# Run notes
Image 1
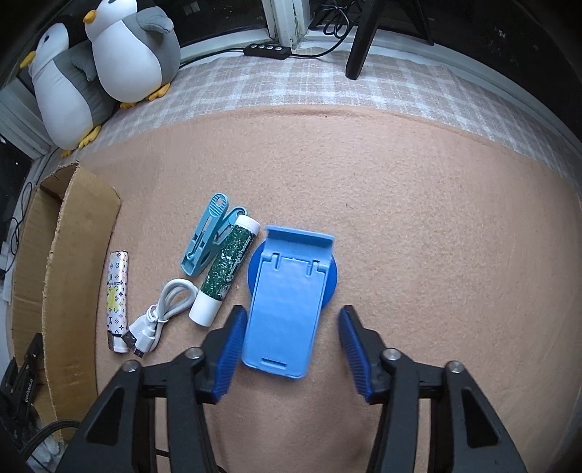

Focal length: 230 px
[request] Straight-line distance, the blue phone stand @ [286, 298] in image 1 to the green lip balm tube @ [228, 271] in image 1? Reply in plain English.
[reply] The Euclidean distance from the blue phone stand @ [286, 298] in image 1 to the green lip balm tube @ [228, 271] in image 1 measures 0.039m.
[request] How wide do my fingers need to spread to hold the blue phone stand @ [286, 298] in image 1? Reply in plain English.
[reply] Side to side, the width of the blue phone stand @ [286, 298] in image 1 is about 0.037m.
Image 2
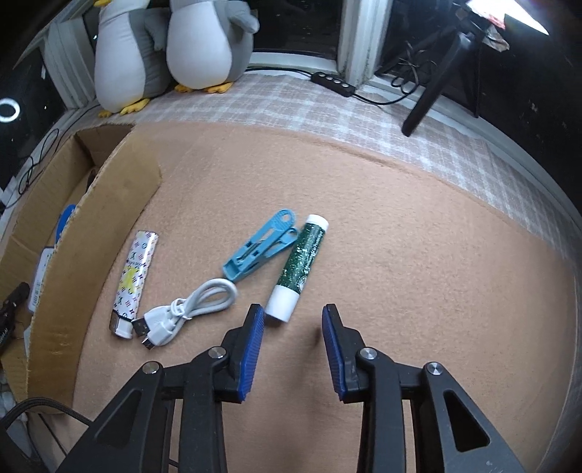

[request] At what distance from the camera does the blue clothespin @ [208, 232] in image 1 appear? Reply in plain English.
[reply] Looking through the camera, the blue clothespin @ [208, 232] in image 1 is about 0.125m away.
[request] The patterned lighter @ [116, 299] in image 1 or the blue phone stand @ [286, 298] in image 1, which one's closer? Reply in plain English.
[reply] Of the blue phone stand @ [286, 298] in image 1 and the patterned lighter @ [116, 299] in image 1, the one in front from the camera's view is the blue phone stand.
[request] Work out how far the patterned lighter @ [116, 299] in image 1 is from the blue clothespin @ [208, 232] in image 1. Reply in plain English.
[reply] The distance of the patterned lighter @ [116, 299] in image 1 from the blue clothespin @ [208, 232] in image 1 is about 0.102m.
